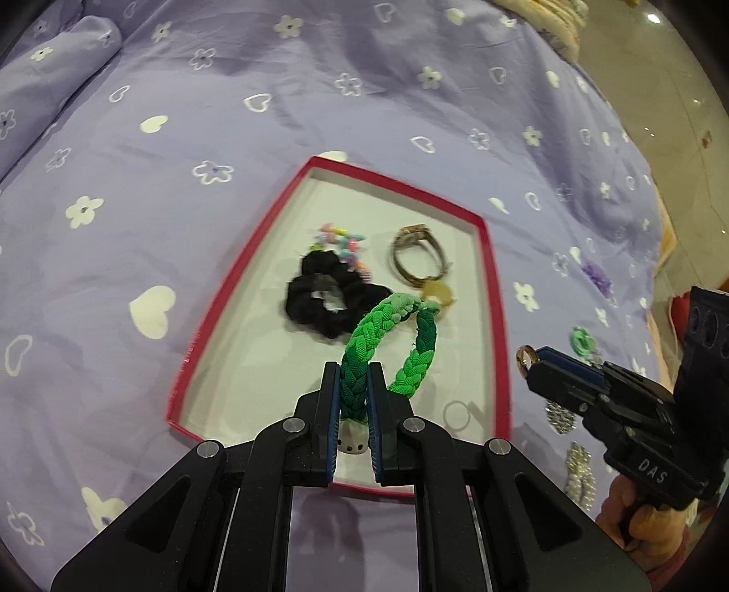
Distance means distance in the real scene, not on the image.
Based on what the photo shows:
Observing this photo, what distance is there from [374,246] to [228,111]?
0.872 feet

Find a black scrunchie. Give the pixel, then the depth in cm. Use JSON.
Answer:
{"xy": [328, 296], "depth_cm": 20.1}

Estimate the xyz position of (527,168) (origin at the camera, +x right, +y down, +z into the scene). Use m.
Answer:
(0.347, -0.258, 0.433)

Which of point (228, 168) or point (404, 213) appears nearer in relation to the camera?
point (228, 168)

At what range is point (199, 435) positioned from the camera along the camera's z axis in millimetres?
136

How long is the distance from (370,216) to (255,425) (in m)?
0.222

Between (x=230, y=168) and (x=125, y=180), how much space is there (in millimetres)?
116

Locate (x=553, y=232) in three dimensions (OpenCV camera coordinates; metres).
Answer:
(0.370, -0.122, 0.410)

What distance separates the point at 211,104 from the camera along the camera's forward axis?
272 mm

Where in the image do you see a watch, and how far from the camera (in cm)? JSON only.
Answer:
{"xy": [417, 255], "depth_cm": 27.0}

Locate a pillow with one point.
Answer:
[50, 87]

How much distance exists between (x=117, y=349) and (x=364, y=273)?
0.199 metres

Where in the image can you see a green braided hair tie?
[401, 337]

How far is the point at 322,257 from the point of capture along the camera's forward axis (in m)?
0.204

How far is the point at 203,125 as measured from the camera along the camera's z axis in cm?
25.8

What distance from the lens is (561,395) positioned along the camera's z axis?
0.377ft

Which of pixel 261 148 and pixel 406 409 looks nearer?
pixel 406 409

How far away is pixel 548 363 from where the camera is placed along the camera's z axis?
12.7 cm

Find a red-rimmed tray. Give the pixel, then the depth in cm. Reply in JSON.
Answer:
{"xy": [495, 292], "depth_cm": 23.7}

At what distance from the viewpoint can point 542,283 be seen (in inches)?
12.46

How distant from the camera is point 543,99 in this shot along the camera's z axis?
35.0 centimetres

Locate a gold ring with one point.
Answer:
(525, 358)

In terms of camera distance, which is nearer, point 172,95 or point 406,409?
point 406,409
